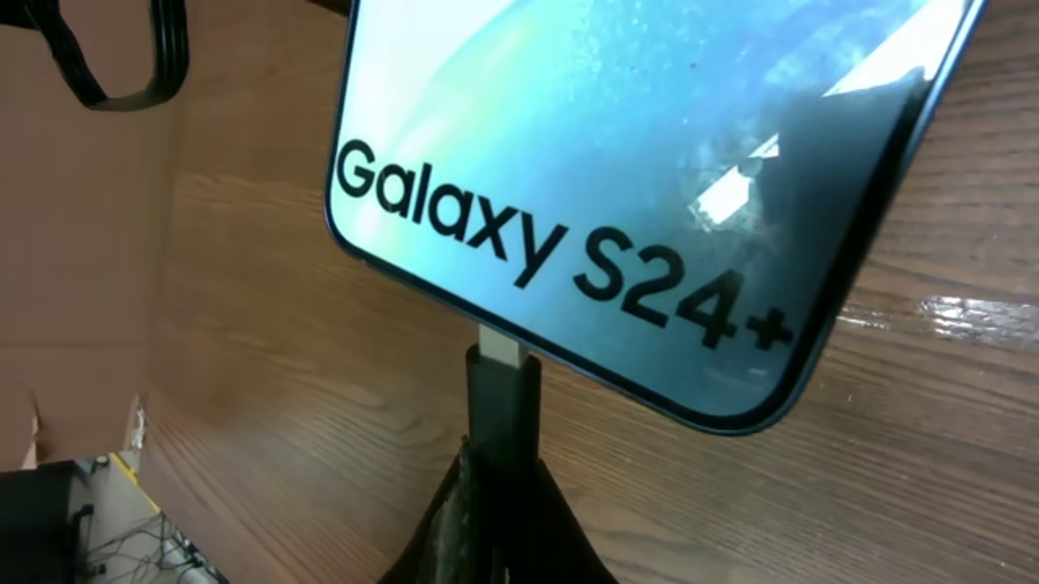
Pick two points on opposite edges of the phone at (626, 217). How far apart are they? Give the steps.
Actual span: about 7.5 cm
Endpoints: (327, 217), (882, 217)
Apparent span = 882 - 327 = 555 px
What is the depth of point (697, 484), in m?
0.283
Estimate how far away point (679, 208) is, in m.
0.058
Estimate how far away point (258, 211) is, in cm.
56.7
